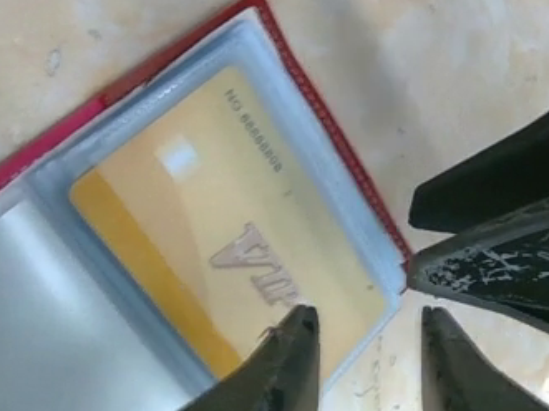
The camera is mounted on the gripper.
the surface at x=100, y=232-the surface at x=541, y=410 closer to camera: The surface at x=541, y=410.
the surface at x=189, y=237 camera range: 181 mm.
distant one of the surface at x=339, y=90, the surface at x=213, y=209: The surface at x=339, y=90.
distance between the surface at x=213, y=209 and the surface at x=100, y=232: 30 mm.
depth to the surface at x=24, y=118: 171 mm.
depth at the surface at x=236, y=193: 190 mm.
